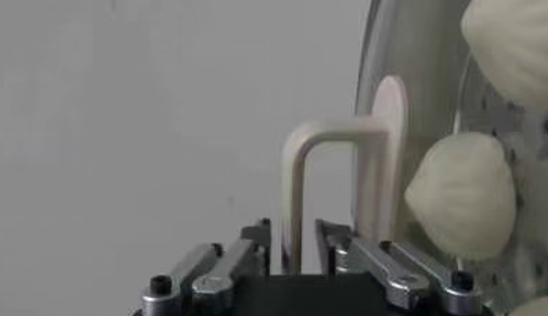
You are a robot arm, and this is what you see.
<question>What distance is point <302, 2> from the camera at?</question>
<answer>20.1 in</answer>
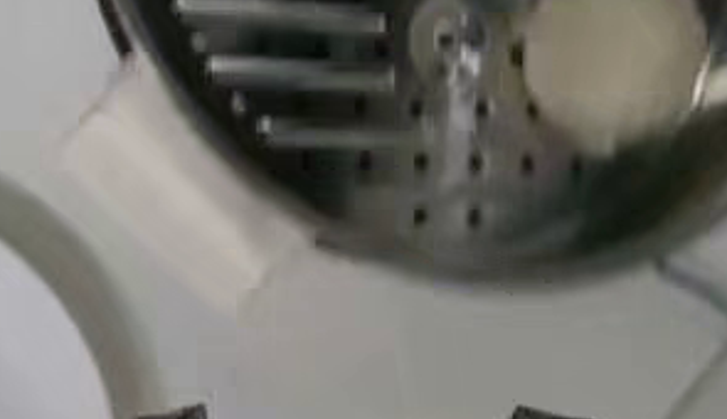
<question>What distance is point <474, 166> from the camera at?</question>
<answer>13.9 in</answer>
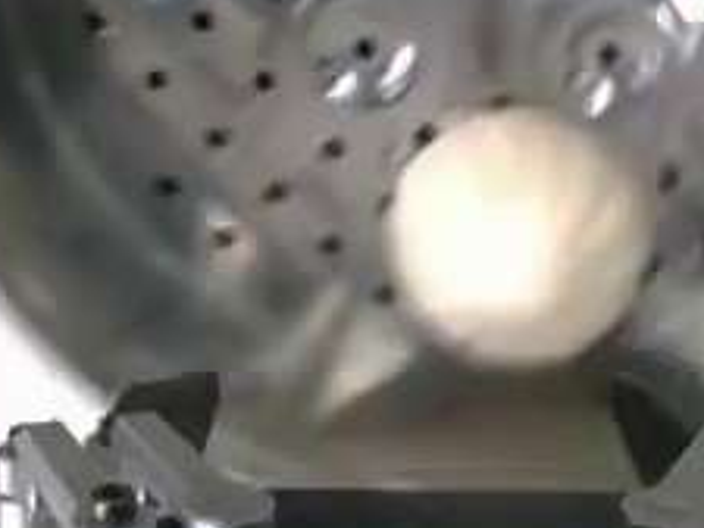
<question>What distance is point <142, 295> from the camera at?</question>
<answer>11.9 in</answer>
